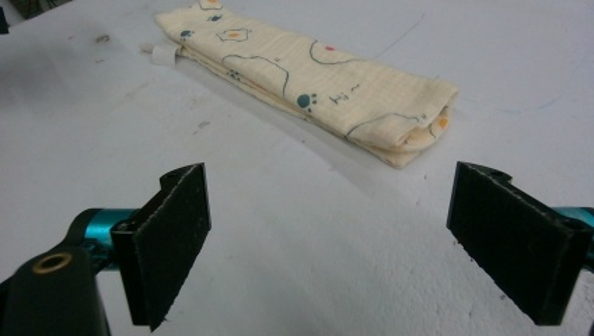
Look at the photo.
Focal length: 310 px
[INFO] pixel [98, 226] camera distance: 7 cm.
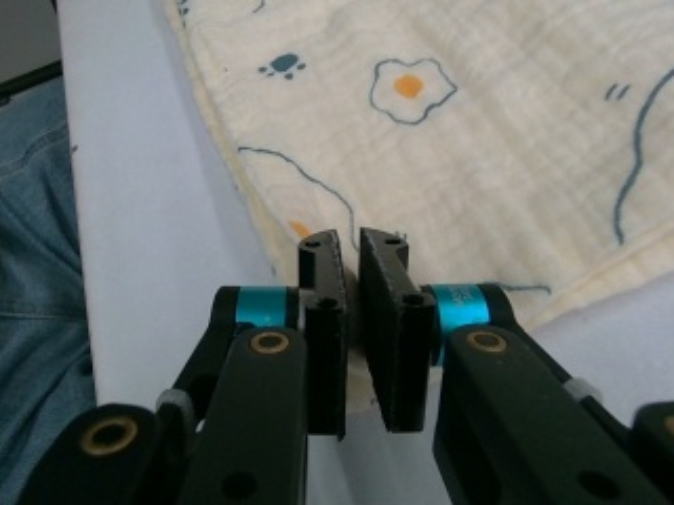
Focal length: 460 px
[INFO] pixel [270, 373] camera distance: 6 cm.
